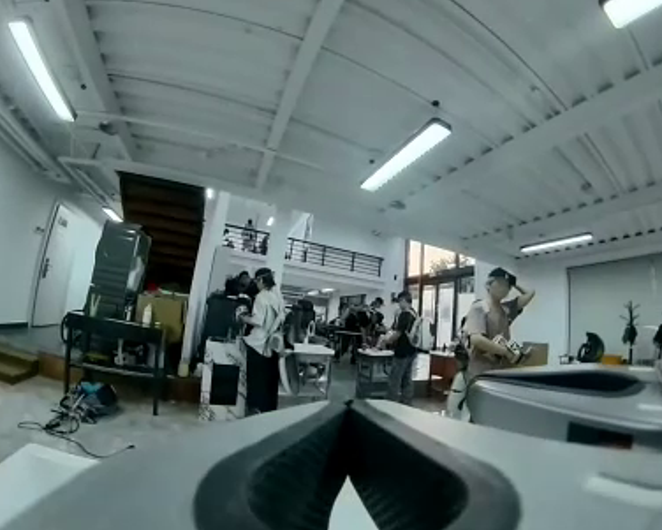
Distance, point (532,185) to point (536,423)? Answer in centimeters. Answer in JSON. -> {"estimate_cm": 346.0}
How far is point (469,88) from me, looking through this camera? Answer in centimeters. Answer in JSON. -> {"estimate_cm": 160.1}
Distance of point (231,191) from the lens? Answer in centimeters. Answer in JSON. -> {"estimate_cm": 322.8}
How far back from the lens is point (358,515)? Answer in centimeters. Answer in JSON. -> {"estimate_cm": 62.5}
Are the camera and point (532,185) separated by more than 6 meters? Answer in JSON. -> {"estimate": false}
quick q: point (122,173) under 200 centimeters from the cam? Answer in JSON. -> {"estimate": false}
